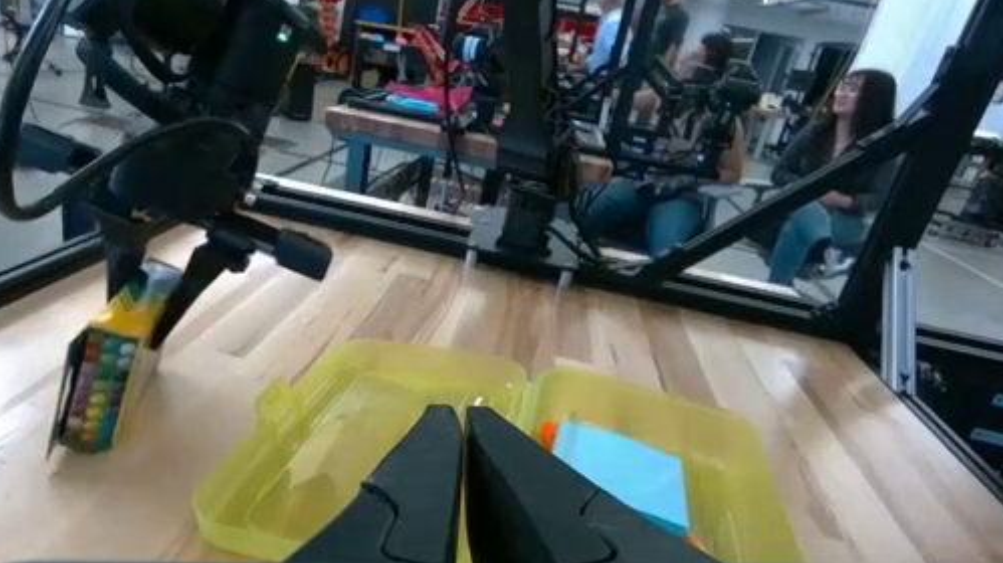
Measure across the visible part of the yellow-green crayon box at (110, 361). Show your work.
Actual size ≈ 9.4 cm
Opposite edges: (87, 451), (132, 282)
Size in pixels = √((132 - 87)² + (451 - 282)²) = 175 px
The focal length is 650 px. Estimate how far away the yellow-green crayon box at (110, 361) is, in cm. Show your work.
Depth = focal length · actual size / size in pixels = 650 · 9.4 / 175 = 34.9 cm
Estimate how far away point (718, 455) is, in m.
0.44
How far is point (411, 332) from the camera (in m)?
0.54
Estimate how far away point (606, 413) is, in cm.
47.1
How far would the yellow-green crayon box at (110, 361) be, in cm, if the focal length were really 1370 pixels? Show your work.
Depth = focal length · actual size / size in pixels = 1370 · 9.4 / 175 = 73.6 cm
